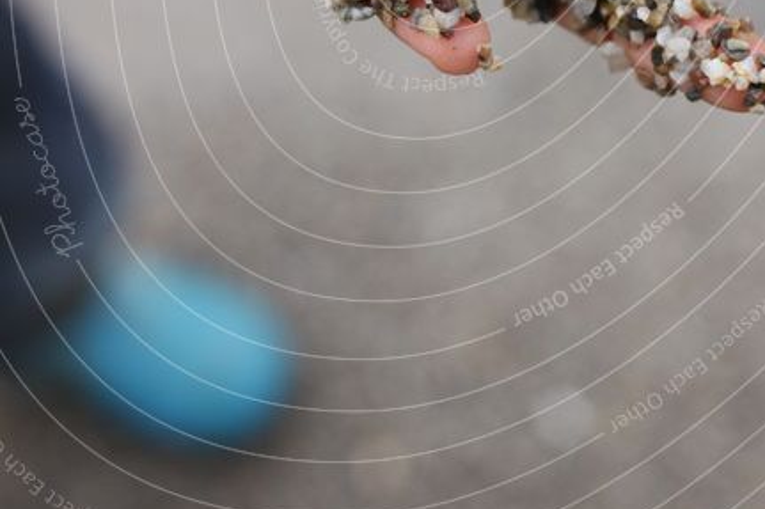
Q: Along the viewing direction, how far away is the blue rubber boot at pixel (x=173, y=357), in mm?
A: Its depth is about 717 mm.
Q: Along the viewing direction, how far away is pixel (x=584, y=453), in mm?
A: Its depth is about 696 mm.
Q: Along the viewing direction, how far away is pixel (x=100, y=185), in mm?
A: Its depth is about 731 mm.
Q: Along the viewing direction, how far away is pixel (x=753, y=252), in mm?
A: Its depth is about 726 mm.
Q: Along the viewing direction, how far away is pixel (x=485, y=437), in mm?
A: Its depth is about 700 mm.
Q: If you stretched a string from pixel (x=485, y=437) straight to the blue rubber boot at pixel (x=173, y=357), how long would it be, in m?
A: Roughly 0.111 m in a straight line.
